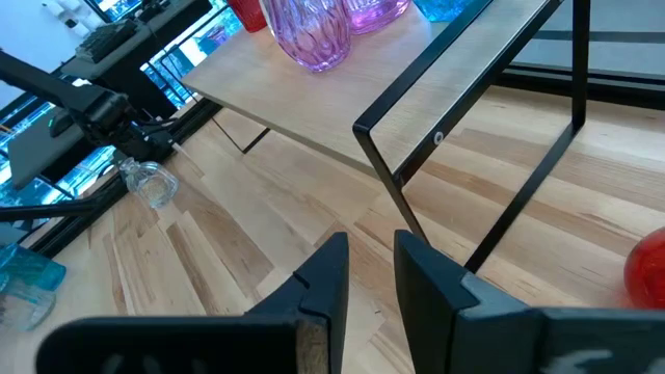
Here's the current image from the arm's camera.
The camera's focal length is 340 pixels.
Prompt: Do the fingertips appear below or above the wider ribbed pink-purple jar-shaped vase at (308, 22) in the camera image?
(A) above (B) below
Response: (B)

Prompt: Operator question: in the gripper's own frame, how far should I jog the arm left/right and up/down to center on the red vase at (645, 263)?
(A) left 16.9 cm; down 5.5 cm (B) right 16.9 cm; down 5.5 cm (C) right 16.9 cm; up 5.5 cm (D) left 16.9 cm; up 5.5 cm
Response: (B)

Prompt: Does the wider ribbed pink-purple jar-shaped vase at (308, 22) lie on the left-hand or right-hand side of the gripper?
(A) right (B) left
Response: (B)

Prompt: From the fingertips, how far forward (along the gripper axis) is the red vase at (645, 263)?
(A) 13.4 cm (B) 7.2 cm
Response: (B)

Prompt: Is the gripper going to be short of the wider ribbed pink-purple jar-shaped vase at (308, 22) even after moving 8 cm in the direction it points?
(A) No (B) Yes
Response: (B)

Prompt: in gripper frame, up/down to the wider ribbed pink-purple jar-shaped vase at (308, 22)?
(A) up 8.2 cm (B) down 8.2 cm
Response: (A)

